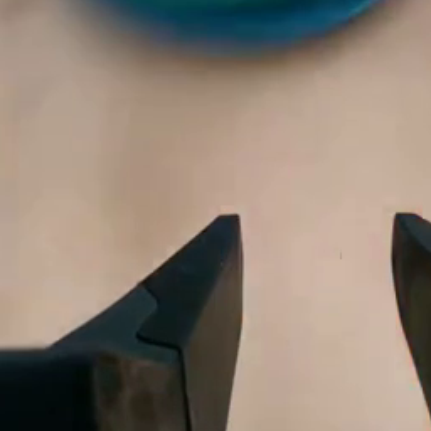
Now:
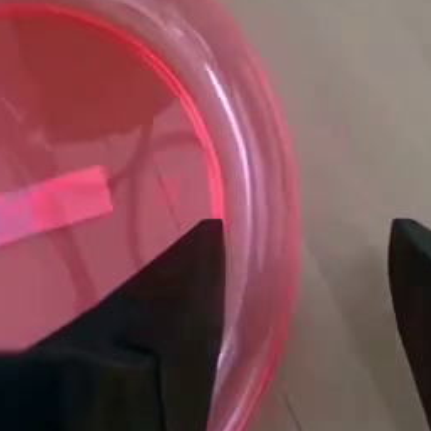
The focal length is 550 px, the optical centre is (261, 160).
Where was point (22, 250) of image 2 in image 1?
hidden
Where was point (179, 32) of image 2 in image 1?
hidden
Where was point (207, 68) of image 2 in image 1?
hidden
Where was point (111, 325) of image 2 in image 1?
on the gripper
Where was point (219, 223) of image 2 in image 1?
on the gripper
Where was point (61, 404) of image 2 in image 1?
on the gripper
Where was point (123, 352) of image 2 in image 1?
on the gripper
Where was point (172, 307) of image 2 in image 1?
on the gripper
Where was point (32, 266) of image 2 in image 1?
hidden
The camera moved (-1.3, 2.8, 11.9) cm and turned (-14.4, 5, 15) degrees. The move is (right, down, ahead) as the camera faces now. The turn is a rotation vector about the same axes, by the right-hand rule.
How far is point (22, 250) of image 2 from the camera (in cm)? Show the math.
In image 1: hidden, so can't triangulate
Depth ≈ 12.3 cm
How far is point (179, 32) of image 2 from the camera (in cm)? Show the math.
In image 1: hidden, so can't triangulate
Depth ≈ 13.4 cm
